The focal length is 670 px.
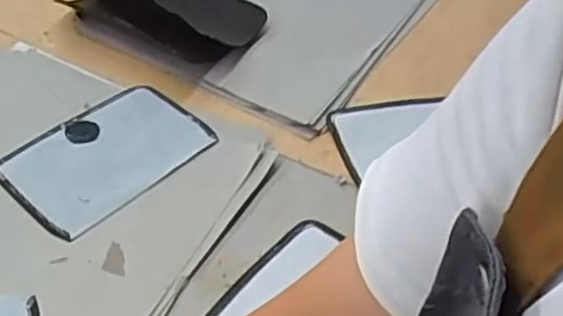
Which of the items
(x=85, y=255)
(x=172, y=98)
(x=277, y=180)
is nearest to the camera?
(x=85, y=255)

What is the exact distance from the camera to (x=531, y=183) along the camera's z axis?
0.227 metres

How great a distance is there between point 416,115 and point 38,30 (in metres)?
0.481

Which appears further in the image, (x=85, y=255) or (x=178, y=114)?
(x=178, y=114)

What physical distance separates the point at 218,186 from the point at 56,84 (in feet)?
0.820

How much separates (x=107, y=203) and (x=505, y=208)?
50.9 centimetres

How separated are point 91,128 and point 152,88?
0.097m

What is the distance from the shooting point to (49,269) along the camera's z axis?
61.3cm

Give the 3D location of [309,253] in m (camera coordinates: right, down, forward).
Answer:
(0.026, 0.094, 0.662)

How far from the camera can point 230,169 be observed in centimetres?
72.5

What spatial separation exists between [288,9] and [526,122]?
715mm

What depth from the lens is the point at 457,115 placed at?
0.268 m

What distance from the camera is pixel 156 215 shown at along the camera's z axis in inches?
26.59

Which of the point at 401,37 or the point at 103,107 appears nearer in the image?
the point at 103,107

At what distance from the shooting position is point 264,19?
92.9 centimetres

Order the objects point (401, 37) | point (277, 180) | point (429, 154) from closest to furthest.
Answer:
1. point (429, 154)
2. point (277, 180)
3. point (401, 37)

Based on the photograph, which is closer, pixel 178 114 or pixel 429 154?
pixel 429 154

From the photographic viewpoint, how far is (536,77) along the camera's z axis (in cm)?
23.1

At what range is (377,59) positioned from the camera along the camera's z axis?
2.870 feet

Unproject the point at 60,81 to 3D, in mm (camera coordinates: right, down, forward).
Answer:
(-268, -94, 803)

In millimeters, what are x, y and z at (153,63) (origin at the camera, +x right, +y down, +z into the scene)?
(-158, -116, 830)

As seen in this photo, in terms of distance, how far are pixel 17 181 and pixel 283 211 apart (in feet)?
0.910

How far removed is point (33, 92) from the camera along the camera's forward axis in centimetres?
76.8
